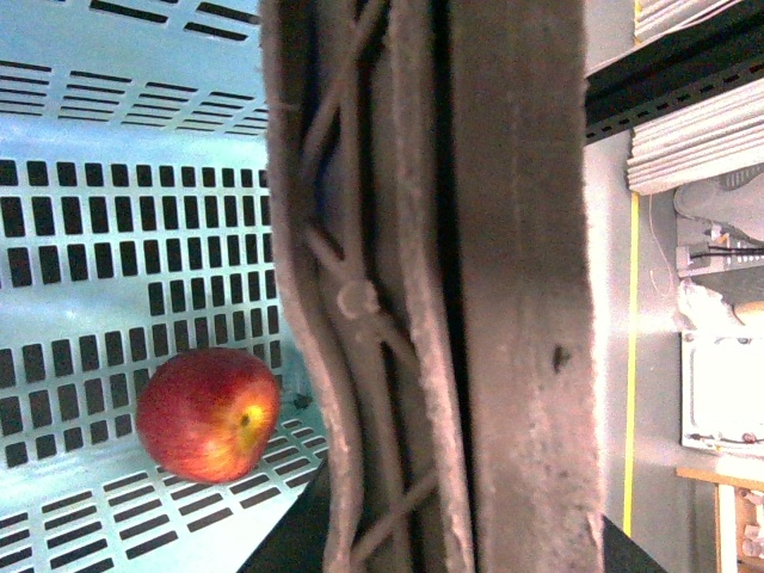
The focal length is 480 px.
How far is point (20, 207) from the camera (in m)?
0.242
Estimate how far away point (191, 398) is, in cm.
24.0
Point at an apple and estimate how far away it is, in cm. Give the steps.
Location: (208, 406)
Edges: (150, 383), (266, 441)
Apparent span = sqrt((266 - 150)^2 + (441 - 383)^2) = 130 px
Real span ≈ 6.9 cm
Distance from the camera = focal length * real span / apparent span = 480 * 6.9 / 130 = 25.5 cm
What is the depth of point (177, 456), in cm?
23.7
